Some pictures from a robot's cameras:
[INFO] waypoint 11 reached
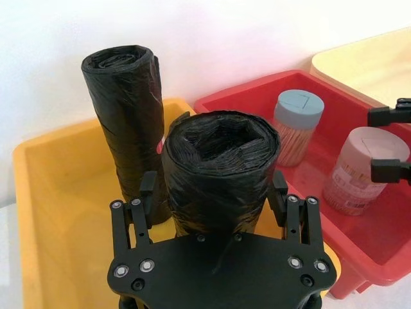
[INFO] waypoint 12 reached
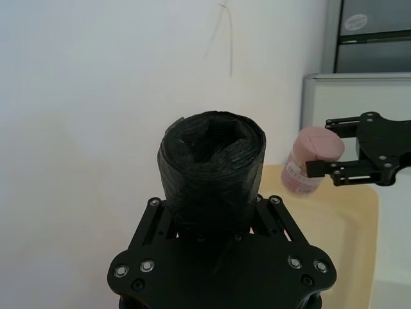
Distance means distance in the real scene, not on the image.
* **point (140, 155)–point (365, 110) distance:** 75.0 centimetres
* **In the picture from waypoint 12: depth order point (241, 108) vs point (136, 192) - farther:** point (241, 108)
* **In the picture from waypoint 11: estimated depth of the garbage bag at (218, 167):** 10.8 centimetres
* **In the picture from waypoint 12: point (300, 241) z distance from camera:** 12.1 centimetres
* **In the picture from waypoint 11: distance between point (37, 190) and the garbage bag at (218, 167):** 19.7 centimetres
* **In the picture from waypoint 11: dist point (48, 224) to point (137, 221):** 12.8 centimetres
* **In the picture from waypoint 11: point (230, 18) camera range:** 28.4 centimetres
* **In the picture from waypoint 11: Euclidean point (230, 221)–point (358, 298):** 17.8 centimetres
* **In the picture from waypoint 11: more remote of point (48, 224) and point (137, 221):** point (48, 224)
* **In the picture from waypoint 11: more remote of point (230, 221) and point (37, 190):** point (37, 190)
